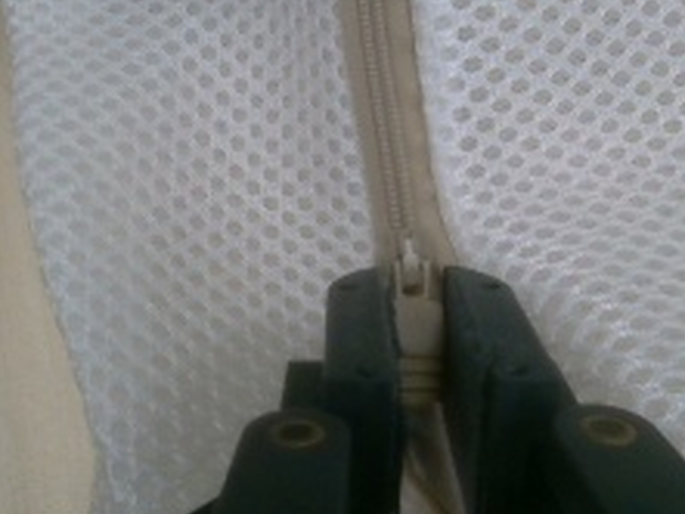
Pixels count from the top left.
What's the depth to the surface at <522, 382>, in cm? Approximately 7.0 centimeters
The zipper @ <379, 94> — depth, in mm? Approximately 122 millimeters
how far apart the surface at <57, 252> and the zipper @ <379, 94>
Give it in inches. Approximately 2.6 inches
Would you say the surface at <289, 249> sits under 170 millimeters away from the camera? Yes
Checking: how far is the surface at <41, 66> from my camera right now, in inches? Approximately 5.3 inches
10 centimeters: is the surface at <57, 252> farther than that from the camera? Yes
